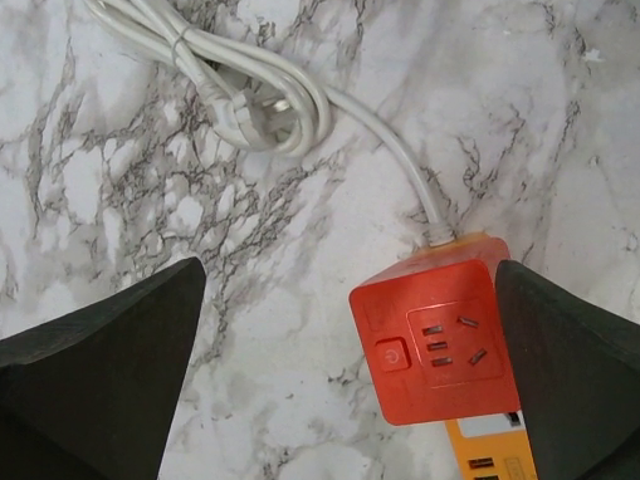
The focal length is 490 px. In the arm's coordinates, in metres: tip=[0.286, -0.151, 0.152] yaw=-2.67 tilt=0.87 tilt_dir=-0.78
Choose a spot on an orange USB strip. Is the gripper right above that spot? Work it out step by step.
Orange USB strip: pixel (491, 444)
Spot straight below the gripper: (441, 229)
Error right in the image ≈ 0.030 m
Error up in the image ≈ -0.106 m
Image right, in the arm's axes = (cos(yaw), sin(yaw)) = (cos(-2.67), sin(-2.67)) = (-0.891, -0.454)
Image up, in the arm's axes = (-sin(yaw), cos(yaw)) = (0.454, -0.891)
Move = error right × image right + error up × image up = 0.030 × (-0.891, -0.454) + (-0.106) × (0.454, -0.891) = (-0.075, 0.081) m
Target = tip + move = (0.286, -0.151) + (-0.075, 0.081) = (0.211, -0.070) m
Distance to move = √((-0.075)² + 0.081²) = 0.110 m
Lined up (within 0.02 m)? 0.110 ≥ 0.02, so no
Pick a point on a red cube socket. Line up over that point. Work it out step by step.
Red cube socket: pixel (426, 318)
Spot straight below the gripper: (441, 229)
Error right in the image ≈ 0.013 m, ignoring height (the point only appears left of the landing spot because of the viewpoint)
Error up in the image ≈ -0.026 m
Image right, in the arm's axes = (cos(yaw), sin(yaw)) = (cos(-2.67), sin(-2.67)) = (-0.891, -0.454)
Image up, in the arm's axes = (-sin(yaw), cos(yaw)) = (0.454, -0.891)
Move = error right × image right + error up × image up = 0.013 × (-0.891, -0.454) + (-0.026) × (0.454, -0.891) = (-0.023, 0.017) m
Target = tip + move = (0.286, -0.151) + (-0.023, 0.017) = (0.263, -0.134) m
Distance to move = √((-0.023)² + 0.017²) = 0.029 m
Lined up before the move (within 0.02 m)? 0.029 ≥ 0.02, so no
